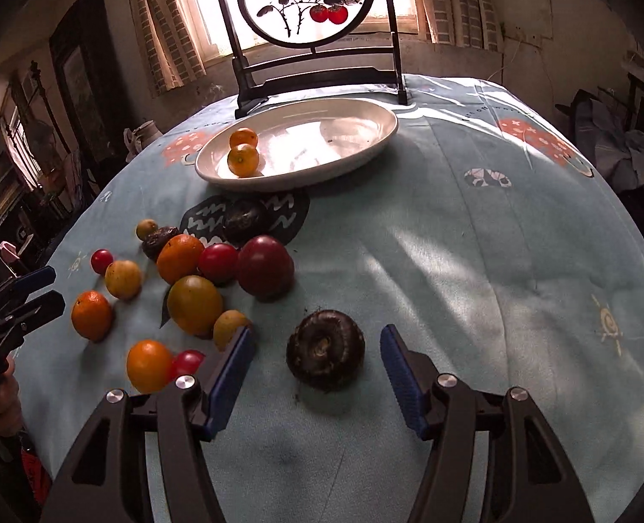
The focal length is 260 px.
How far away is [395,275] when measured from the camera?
166 mm

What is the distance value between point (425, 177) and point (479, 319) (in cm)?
15.1

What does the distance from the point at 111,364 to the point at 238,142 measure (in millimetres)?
283

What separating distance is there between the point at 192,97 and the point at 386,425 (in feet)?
5.118

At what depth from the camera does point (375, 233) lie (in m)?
0.194

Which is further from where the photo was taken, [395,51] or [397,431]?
[395,51]

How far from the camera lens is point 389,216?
8.02 inches

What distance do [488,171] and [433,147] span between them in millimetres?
75

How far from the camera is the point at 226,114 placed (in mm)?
539

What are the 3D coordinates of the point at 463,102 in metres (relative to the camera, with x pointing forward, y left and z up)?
(0.364, -0.263, 0.295)

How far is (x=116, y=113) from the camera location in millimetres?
1013

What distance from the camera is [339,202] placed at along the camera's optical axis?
0.226 metres

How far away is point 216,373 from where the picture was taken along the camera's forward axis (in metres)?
0.081

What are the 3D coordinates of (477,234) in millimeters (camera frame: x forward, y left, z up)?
(172, -118, 20)

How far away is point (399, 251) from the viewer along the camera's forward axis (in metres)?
0.177

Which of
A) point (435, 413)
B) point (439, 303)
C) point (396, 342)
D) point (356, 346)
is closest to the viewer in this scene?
point (435, 413)

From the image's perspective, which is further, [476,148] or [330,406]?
[476,148]

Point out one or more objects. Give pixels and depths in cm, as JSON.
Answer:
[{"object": "dark wrinkled fruit", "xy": [325, 354], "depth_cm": 12.1}]
